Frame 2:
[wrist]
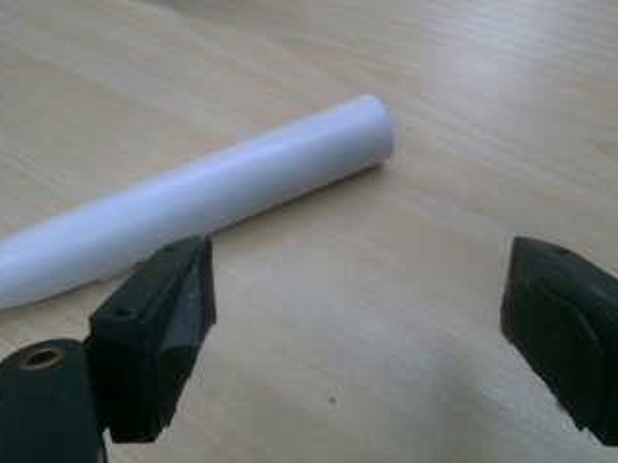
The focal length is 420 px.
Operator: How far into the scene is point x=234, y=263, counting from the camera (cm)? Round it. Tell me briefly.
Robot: 15cm from the camera.
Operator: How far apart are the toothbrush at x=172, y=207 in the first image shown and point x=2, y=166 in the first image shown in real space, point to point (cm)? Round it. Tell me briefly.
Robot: 9cm
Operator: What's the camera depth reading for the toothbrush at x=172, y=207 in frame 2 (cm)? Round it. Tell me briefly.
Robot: 14cm.
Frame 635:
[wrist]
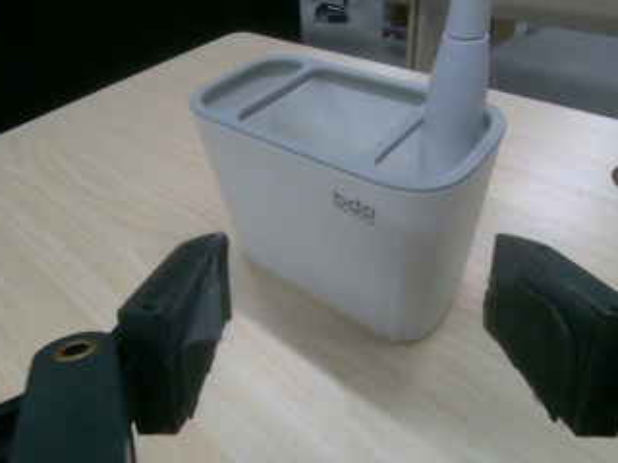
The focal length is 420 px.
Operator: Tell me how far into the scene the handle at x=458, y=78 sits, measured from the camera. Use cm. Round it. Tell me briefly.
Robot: I'd estimate 15cm.
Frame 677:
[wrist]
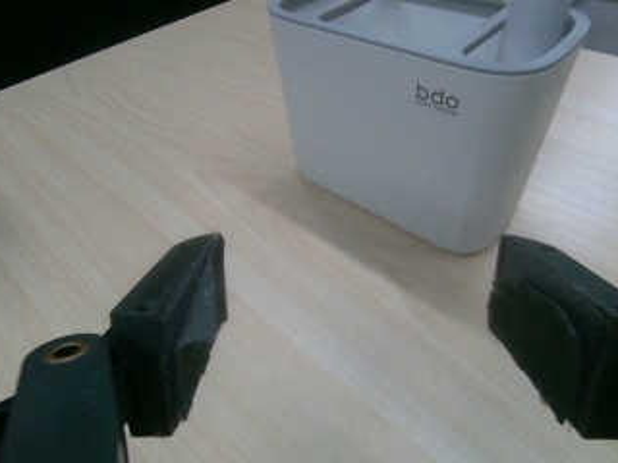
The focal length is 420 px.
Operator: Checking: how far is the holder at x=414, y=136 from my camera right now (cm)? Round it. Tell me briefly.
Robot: 20cm or so.
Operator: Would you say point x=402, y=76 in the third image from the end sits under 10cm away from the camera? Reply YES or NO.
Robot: NO
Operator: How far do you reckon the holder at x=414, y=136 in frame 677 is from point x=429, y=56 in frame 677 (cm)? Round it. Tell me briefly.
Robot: Just about 4cm.
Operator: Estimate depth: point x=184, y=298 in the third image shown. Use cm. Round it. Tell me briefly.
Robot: About 7cm.
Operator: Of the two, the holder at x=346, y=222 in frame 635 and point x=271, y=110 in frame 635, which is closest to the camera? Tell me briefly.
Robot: Going with the holder at x=346, y=222 in frame 635.
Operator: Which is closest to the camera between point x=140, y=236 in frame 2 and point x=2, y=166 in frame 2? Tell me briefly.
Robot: Point x=140, y=236 in frame 2 is closer to the camera.
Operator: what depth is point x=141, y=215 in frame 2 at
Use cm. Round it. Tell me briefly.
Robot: Maybe 14cm.
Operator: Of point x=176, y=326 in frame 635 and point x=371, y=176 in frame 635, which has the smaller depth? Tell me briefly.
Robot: It looks like point x=176, y=326 in frame 635 is nearer.
